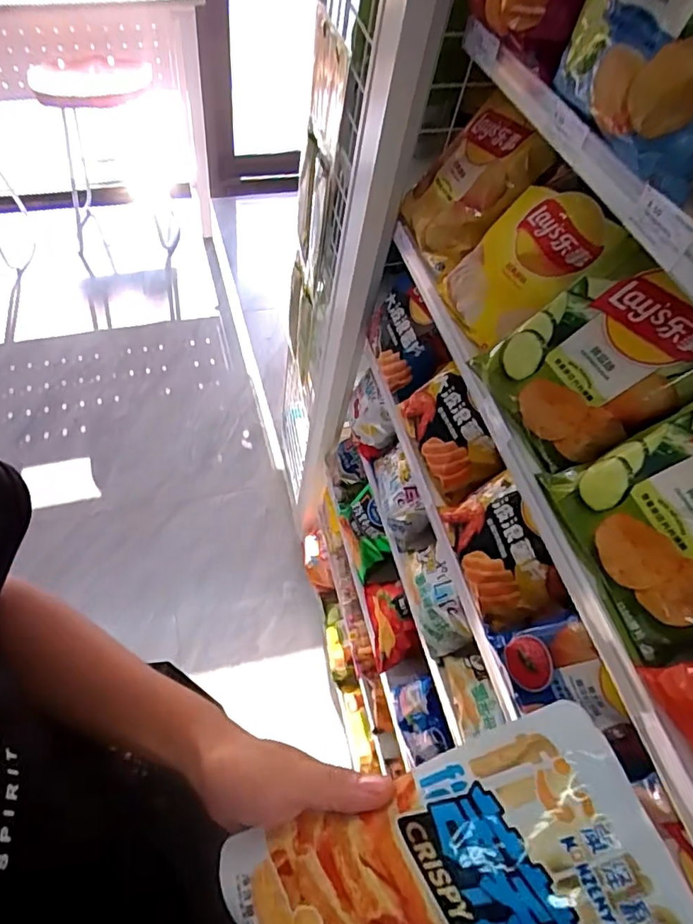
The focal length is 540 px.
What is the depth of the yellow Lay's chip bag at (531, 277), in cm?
53.7
